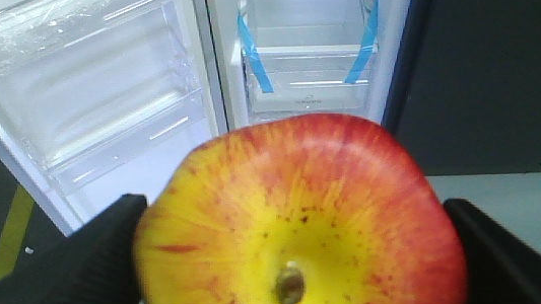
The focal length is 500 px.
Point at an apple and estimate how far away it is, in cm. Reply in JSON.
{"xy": [296, 244], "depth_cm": 9.6}
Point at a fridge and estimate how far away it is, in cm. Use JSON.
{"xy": [193, 31], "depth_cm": 81.5}
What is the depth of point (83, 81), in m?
0.757
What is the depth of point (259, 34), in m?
1.297
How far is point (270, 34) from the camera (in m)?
1.277
